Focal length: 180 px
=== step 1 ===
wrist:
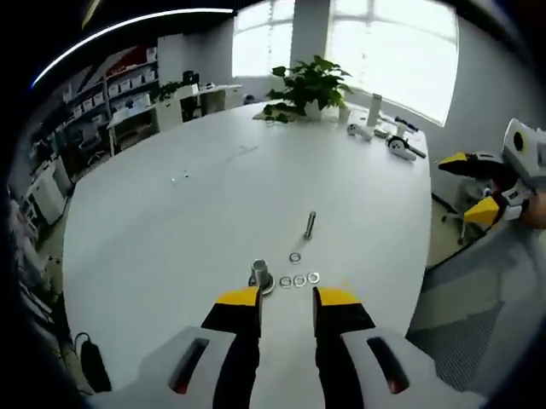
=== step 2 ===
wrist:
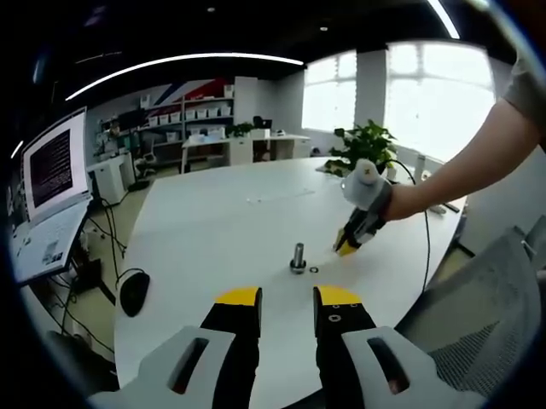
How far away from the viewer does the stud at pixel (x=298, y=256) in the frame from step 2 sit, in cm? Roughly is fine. About 35 centimeters
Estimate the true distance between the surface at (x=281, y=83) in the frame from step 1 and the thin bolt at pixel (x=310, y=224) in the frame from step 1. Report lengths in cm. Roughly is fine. About 326 centimeters
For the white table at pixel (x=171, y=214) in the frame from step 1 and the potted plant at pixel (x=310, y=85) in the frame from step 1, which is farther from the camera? The potted plant
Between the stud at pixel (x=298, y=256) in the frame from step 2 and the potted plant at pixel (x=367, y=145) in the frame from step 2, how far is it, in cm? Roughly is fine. About 88 centimeters
